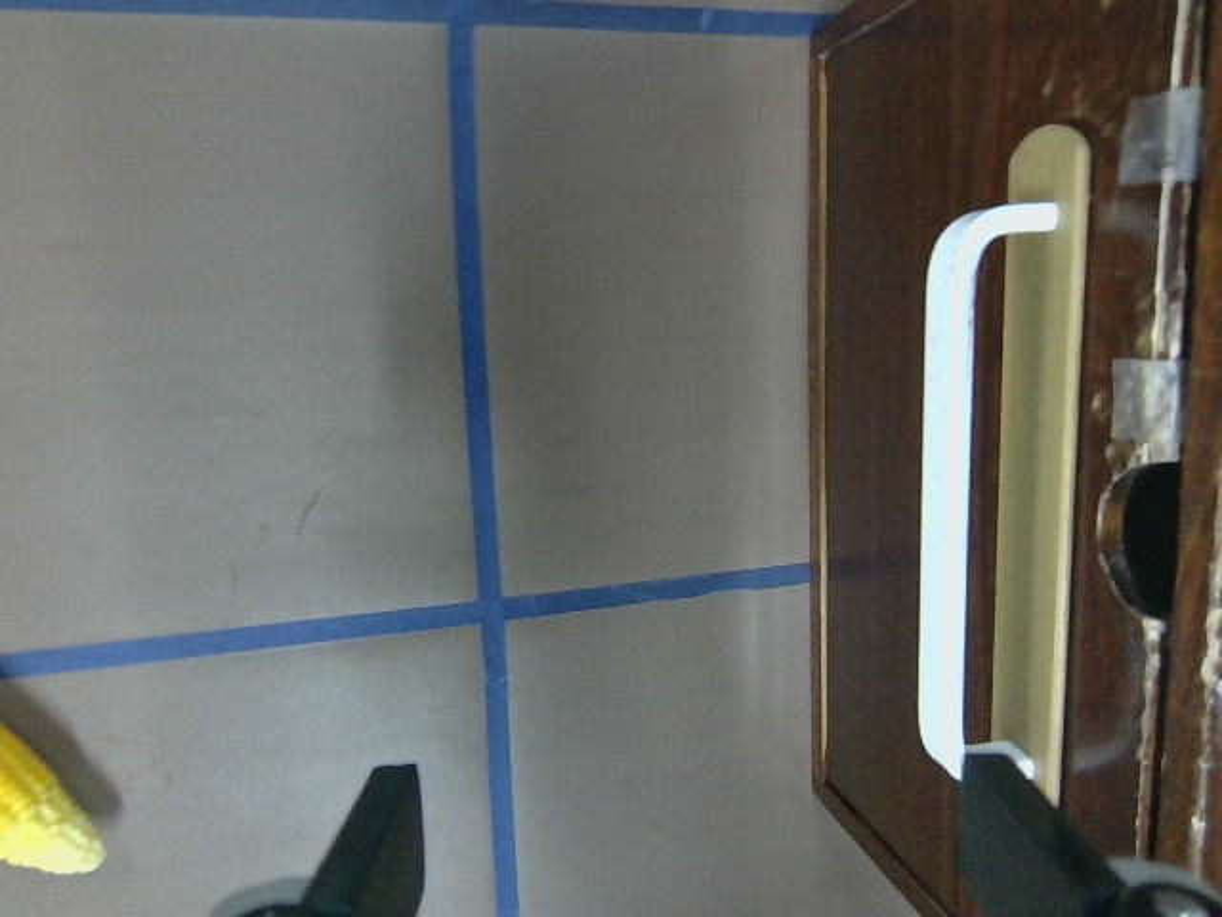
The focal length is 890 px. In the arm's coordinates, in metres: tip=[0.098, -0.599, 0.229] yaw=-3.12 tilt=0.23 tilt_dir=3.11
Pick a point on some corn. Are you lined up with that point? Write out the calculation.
Corn: at (48, 835)
Going straight down, the gripper lands at: (530, 533)
Error right in the image ≈ -0.183 m
Error up in the image ≈ -0.094 m
Image right, in the arm's axes = (cos(yaw), sin(yaw)) = (cos(-3.12), sin(-3.12)) = (-1.000, -0.022)
Image up, in the arm's axes = (-sin(yaw), cos(yaw)) = (0.022, -1.000)
Move = error right × image right + error up × image up = -0.183 × (-1.000, -0.022) + (-0.094) × (0.022, -1.000) = (0.181, 0.098) m
Goal = tip + move = (0.098, -0.599) + (0.181, 0.098) = (0.279, -0.501) m
Length of the move = √(0.181² + 0.098²) = 0.206 m
Lined up (within 0.02 m)? 0.206 ≥ 0.02, so no
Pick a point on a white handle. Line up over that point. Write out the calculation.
White handle: at (965, 239)
Going straight down, the gripper lands at: (530, 533)
Error right in the image ≈ 0.097 m
Error up in the image ≈ 0.104 m
Image right, in the arm's axes = (cos(yaw), sin(yaw)) = (cos(-3.12), sin(-3.12)) = (-1.000, -0.022)
Image up, in the arm's axes = (-sin(yaw), cos(yaw)) = (0.022, -1.000)
Move = error right × image right + error up × image up = 0.097 × (-1.000, -0.022) + 0.104 × (0.022, -1.000) = (-0.095, -0.106) m
Goal = tip + move = (0.098, -0.599) + (-0.095, -0.106) = (0.003, -0.705) m
Length of the move = √((-0.095)² + (-0.106)²) = 0.142 m
Lined up before moving (within 0.02 m)? 0.142 ≥ 0.02, so no
